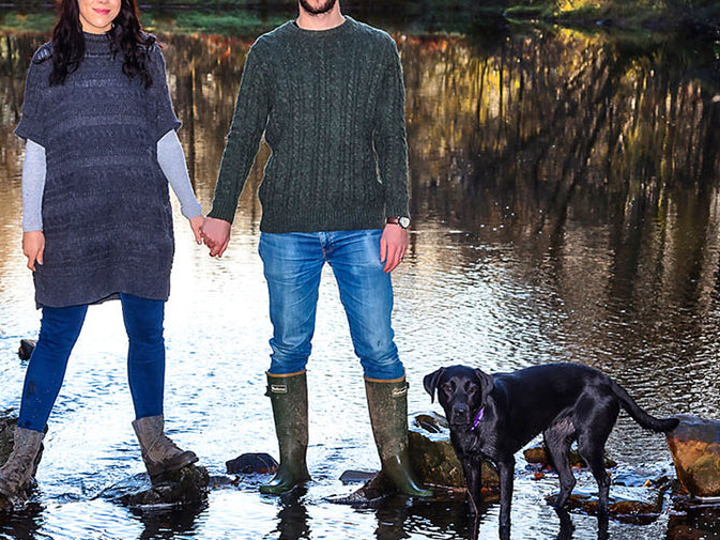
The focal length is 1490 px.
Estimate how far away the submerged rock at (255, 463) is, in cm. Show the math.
Edges: (225, 463), (279, 464)
Physical size ≈ 22.5 cm
Size in the image = sqrt((279 - 225)^2 + (464 - 463)^2) = 54 px
Distance = focal length * physical size / size in the image = 1490 * 22.5 / 54 = 620.8 cm
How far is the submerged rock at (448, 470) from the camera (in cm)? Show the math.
Edges: (409, 458), (498, 479)
Physical size ≈ 37.0 cm
Size in the image = sqrt((498 - 409)^2 + (479 - 458)^2) = 91 px
Distance = focal length * physical size / size in the image = 1490 * 37.0 / 91 = 605.8 cm
